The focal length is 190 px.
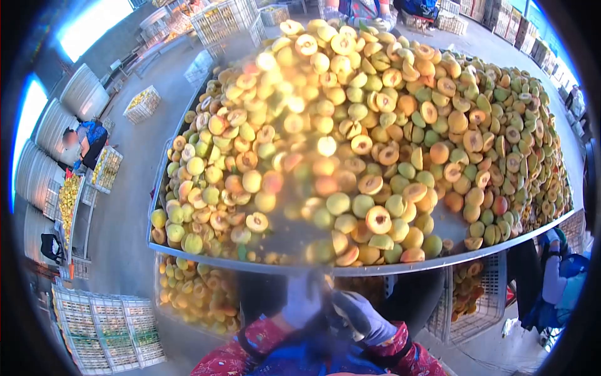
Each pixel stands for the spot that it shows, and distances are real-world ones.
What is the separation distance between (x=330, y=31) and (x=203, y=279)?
93.5 cm

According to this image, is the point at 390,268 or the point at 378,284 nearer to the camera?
the point at 390,268

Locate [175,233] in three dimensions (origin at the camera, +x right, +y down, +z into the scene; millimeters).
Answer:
(-400, 136, 479)

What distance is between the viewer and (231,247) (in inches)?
20.23

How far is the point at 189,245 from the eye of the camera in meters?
0.458

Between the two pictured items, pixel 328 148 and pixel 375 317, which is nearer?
pixel 375 317

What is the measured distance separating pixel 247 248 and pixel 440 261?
1.743 ft

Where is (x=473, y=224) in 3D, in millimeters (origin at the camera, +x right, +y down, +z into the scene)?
(521, 109, 420)

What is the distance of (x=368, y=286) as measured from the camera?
1.916 ft

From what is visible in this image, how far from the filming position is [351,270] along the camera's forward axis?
0.401 m

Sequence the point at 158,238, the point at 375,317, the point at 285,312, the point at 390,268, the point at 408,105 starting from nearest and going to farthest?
the point at 375,317 → the point at 285,312 → the point at 390,268 → the point at 408,105 → the point at 158,238

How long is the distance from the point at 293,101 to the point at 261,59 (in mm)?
166

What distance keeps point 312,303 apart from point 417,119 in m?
0.562

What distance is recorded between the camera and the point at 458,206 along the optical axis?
43.6cm

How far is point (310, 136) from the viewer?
1.822ft

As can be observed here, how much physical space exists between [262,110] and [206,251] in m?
0.465

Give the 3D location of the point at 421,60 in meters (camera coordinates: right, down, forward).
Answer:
(0.334, -0.372, 0.389)

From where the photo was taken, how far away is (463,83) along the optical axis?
377mm

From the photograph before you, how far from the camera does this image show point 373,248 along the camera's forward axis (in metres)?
0.436

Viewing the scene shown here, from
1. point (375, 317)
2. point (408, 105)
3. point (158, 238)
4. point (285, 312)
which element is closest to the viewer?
point (375, 317)

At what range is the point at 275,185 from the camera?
54.2 centimetres

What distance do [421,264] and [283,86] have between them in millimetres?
596
